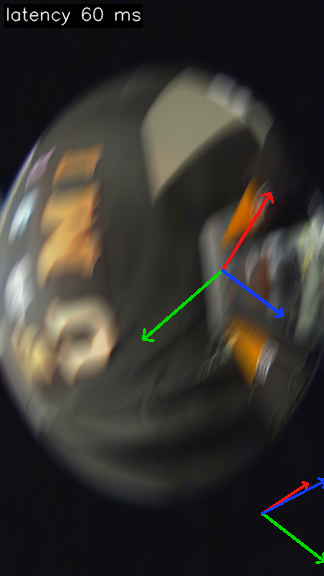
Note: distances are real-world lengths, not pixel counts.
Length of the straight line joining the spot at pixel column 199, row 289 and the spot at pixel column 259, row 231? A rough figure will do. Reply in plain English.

Around 697 mm.

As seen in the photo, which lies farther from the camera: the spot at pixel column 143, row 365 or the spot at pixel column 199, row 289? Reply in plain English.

the spot at pixel column 199, row 289

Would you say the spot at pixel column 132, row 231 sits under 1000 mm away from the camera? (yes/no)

yes

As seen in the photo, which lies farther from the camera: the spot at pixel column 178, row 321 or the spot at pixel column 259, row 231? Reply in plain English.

My answer is the spot at pixel column 178, row 321.

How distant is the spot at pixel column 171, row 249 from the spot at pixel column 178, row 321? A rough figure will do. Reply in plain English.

roughly 349 mm

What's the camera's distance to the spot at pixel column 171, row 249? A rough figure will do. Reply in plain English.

Looks like 671 mm.

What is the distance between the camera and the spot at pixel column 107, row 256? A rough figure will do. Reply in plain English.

Roughly 541 mm from the viewpoint.

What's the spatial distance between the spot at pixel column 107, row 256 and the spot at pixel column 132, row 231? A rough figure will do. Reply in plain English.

Approximately 161 mm.

